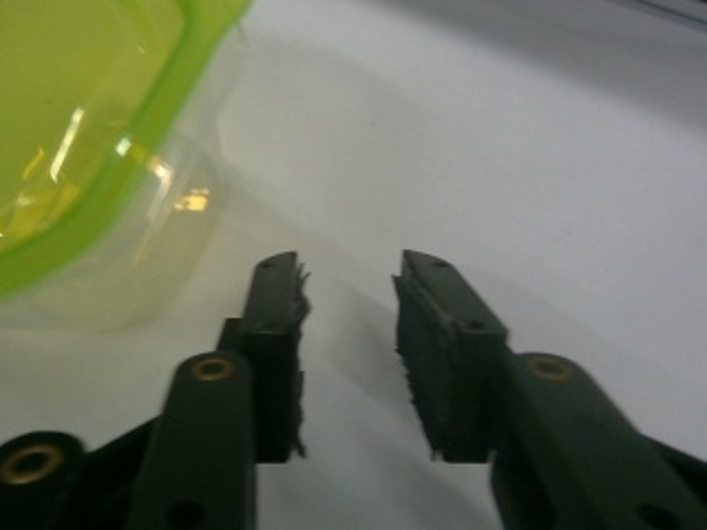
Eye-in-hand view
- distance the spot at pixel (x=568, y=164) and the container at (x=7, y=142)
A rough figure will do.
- Somewhere around 169 mm.
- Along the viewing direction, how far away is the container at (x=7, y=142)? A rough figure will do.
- About 140 mm from the camera.
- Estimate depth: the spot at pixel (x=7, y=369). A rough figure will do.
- About 125 mm from the camera.
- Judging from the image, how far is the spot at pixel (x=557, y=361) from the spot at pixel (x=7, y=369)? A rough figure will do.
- ~137 mm
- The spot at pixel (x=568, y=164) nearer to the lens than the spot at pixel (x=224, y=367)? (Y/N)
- N.
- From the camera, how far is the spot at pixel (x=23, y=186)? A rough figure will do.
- Depth: 128 mm.
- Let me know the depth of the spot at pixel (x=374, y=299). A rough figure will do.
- About 129 mm from the camera.
